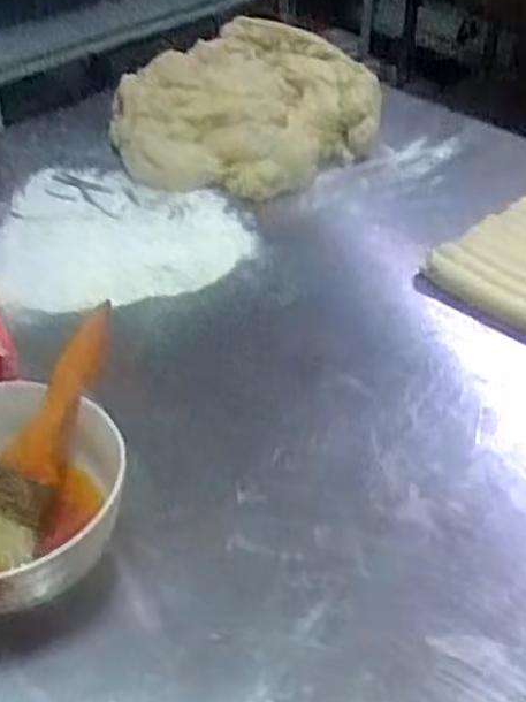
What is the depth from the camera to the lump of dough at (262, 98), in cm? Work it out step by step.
Edges: (111, 108), (381, 108)
Real size across the line of sight ≈ 27.1 cm
Apparent size = 381 - 111 = 270 px
Focal length ≈ 890 px
Distance = focal length × real size / apparent size = 890 × 27.1 / 270 = 89.3 cm
